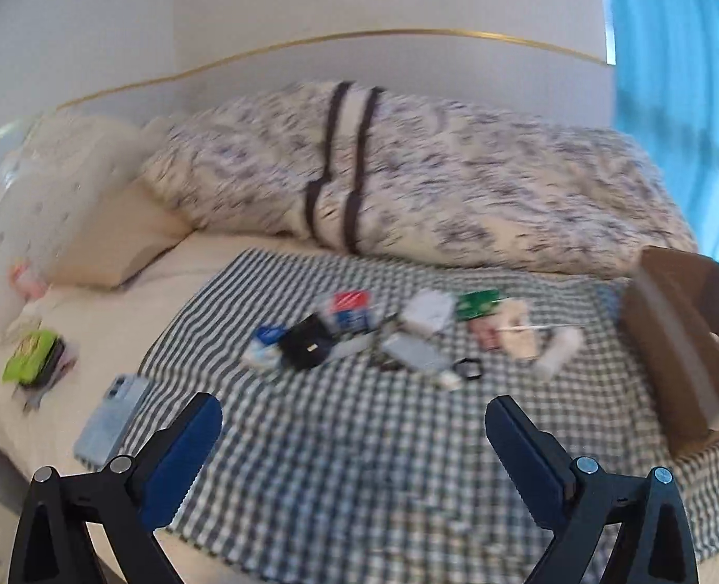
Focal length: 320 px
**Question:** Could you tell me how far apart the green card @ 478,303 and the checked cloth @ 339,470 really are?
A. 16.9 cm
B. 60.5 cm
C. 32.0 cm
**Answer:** C

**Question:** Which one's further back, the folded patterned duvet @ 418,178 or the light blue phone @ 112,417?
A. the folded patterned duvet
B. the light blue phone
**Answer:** A

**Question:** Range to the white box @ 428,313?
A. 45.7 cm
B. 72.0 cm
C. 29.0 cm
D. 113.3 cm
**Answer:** A

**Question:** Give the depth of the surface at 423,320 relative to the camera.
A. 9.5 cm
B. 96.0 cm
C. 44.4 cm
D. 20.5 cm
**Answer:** C

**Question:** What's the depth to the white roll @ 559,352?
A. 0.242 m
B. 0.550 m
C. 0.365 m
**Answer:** C

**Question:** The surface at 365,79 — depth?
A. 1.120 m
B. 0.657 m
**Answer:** A

